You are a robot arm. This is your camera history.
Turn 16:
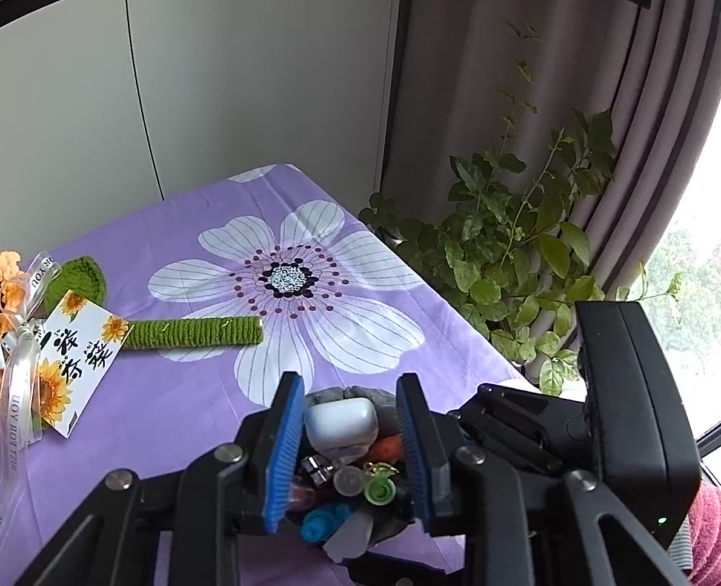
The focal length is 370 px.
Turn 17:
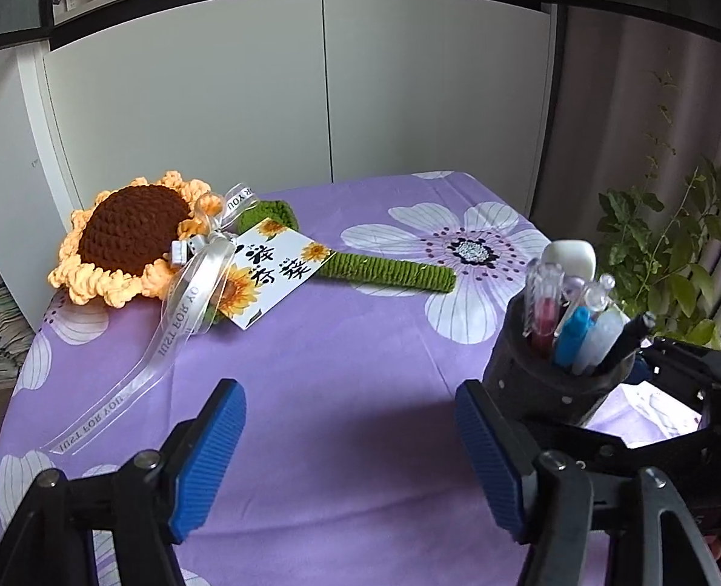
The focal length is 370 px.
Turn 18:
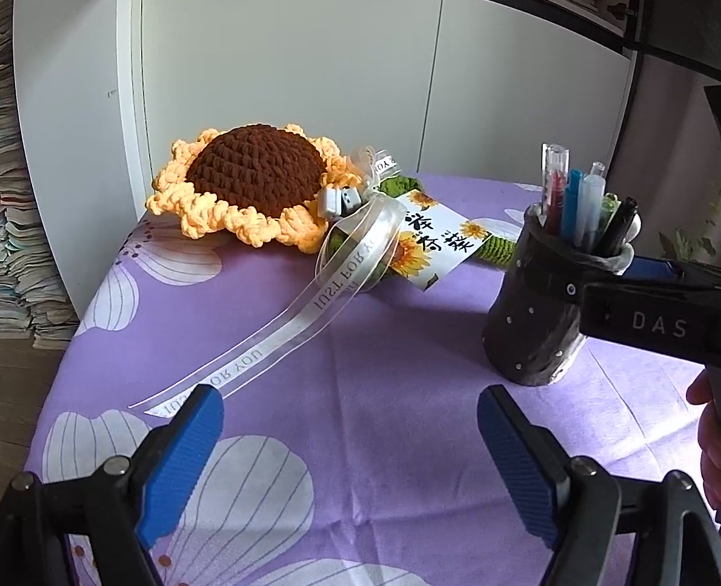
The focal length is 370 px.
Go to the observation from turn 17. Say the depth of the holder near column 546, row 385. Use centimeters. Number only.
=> 13.5
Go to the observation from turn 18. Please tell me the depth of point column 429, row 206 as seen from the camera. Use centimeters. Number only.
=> 33.0
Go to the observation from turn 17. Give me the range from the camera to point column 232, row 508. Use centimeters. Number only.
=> 18.0
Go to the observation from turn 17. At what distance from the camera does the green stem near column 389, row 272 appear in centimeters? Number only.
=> 32.1
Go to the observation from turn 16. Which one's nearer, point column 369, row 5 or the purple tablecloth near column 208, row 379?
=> purple tablecloth near column 208, row 379
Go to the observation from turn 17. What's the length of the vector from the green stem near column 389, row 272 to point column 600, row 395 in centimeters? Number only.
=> 21.5
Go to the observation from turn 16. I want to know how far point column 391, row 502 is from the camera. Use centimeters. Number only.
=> 10.1
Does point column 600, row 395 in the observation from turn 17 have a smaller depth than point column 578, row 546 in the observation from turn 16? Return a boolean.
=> false
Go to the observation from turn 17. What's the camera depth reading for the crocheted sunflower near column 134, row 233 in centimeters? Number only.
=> 30.0
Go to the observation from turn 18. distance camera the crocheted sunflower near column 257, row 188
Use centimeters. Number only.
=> 28.5
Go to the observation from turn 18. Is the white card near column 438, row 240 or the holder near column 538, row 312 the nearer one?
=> holder
